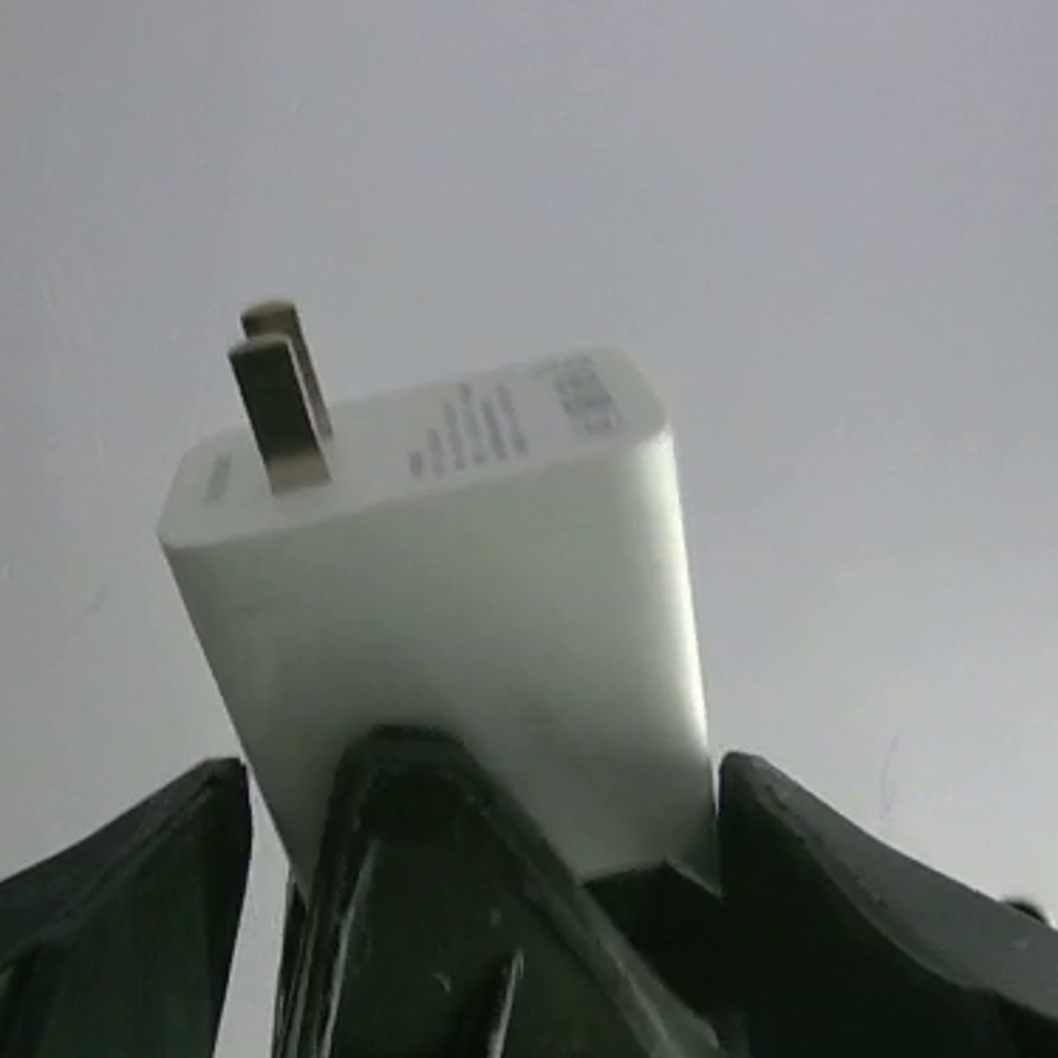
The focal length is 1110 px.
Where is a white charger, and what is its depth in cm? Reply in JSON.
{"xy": [451, 555], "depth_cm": 10.8}
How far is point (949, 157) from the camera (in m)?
0.667
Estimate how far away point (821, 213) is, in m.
0.660
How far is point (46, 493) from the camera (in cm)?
61.5
